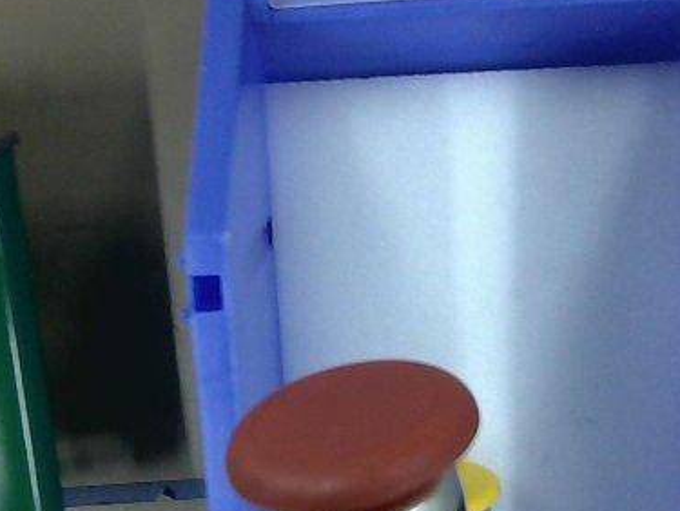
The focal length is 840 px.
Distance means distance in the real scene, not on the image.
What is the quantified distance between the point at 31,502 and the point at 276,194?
15.0 centimetres

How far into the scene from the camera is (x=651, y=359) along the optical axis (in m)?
0.34

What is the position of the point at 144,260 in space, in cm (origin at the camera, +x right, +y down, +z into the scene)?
(-8.6, 0.2, 37.0)

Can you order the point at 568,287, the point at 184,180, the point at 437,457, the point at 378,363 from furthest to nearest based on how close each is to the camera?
the point at 184,180, the point at 568,287, the point at 378,363, the point at 437,457

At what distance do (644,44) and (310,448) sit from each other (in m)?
0.24

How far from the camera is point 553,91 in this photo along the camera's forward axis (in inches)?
12.71

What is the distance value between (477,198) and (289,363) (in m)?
0.10

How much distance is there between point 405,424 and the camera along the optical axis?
134mm

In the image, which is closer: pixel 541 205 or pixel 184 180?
pixel 541 205

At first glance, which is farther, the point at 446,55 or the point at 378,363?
the point at 446,55

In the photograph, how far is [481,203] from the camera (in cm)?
33.0

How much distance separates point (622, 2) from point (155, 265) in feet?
0.70

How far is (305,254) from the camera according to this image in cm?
33.4

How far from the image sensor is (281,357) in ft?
1.11

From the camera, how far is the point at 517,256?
1.095 feet

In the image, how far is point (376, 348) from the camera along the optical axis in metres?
0.34

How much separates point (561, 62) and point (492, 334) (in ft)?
0.36

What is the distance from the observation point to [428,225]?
13.07 inches

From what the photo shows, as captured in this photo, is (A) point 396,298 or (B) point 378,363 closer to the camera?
(B) point 378,363

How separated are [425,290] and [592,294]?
0.218ft

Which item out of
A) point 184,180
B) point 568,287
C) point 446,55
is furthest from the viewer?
point 184,180

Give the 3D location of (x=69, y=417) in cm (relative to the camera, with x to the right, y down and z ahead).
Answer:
(-12.4, 7.4, 38.4)

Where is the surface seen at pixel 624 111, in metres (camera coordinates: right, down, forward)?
(0.108, -0.055, 0.323)
